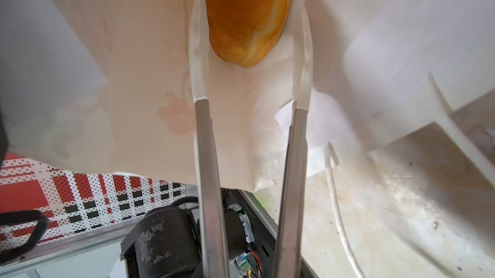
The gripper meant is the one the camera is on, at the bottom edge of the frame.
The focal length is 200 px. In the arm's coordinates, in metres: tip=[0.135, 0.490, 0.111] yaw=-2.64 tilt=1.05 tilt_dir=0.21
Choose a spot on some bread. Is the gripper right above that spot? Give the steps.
Bread: at (246, 22)
Spot straight below the gripper: (364, 217)
Gap right in the picture ~ -0.064 m
Gap up in the picture ~ 0.127 m
Picture right, in the arm's axes = (cos(yaw), sin(yaw)) = (cos(-2.64), sin(-2.64)) = (-0.877, -0.481)
Picture up, in the arm's axes = (-sin(yaw), cos(yaw)) = (0.481, -0.877)
Move = gap right * picture right + gap up * picture up = -0.064 * (-0.877, -0.481) + 0.127 * (0.481, -0.877) = (0.117, -0.081) m
Target = tip + move = (0.135, 0.490) + (0.117, -0.081) = (0.252, 0.409) m
Length of the move = sqrt(0.117**2 + (-0.081)**2) = 0.142 m
Lined up (within 0.02 m)? 0.142 >= 0.02, so no
